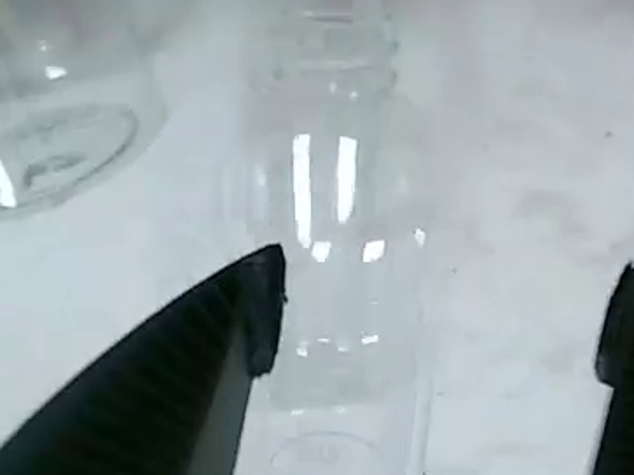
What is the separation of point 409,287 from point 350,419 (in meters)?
0.043

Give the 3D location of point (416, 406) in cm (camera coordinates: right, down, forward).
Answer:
(2.7, 4.5, 21.5)

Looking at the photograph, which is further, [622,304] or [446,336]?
[446,336]

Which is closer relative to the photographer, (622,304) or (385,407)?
(622,304)

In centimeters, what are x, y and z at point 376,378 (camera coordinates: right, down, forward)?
(1.6, 3.7, 20.8)

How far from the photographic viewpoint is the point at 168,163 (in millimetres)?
172

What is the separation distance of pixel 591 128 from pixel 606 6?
1.11 inches

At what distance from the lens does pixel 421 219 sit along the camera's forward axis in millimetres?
186

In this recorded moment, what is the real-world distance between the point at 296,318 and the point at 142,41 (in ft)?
0.252

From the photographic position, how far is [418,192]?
18.3 cm

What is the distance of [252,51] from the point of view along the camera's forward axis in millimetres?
162

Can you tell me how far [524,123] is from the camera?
0.582 ft

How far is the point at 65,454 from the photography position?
0.299 feet

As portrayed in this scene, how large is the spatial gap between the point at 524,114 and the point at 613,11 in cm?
2.9

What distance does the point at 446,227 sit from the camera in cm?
18.8

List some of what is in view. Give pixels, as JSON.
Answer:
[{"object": "clear uncapped bottle", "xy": [336, 282]}]

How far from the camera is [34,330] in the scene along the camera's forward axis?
186mm
